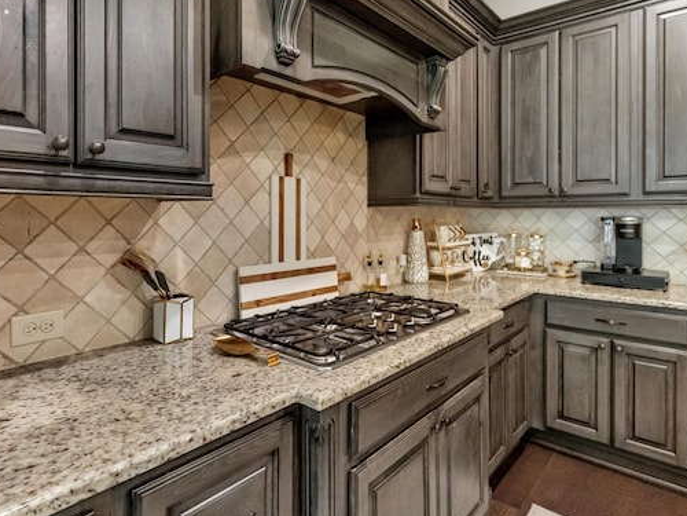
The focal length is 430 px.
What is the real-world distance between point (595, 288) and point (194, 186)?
7.76ft

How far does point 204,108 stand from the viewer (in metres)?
1.18

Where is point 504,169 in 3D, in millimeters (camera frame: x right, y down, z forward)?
(1093, -597, 2960)

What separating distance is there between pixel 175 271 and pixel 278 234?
1.59 ft

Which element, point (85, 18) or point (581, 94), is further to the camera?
point (581, 94)

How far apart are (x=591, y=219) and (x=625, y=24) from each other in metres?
1.17

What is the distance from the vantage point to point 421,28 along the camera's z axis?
69.1 inches

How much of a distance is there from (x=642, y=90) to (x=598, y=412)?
71.5 inches

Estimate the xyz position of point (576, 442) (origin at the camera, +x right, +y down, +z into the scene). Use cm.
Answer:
(135, 107, 255)

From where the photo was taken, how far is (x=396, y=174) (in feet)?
7.51

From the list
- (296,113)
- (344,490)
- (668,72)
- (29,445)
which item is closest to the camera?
(29,445)

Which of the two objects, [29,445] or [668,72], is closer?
[29,445]

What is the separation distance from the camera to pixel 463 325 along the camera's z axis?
1637 millimetres

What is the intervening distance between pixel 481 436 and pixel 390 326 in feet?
2.30

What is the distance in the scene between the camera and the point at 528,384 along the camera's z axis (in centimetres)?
255

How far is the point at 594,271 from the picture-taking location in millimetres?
2665

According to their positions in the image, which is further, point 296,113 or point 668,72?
point 668,72

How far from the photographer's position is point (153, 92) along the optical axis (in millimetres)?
1065

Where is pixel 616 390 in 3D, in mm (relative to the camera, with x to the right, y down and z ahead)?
(1461, 707, 2360)

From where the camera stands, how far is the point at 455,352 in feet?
5.28

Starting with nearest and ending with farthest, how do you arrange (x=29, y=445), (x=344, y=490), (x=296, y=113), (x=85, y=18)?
(x=29, y=445) → (x=85, y=18) → (x=344, y=490) → (x=296, y=113)

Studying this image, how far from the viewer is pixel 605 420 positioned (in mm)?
2395

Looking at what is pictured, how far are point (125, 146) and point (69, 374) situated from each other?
61cm
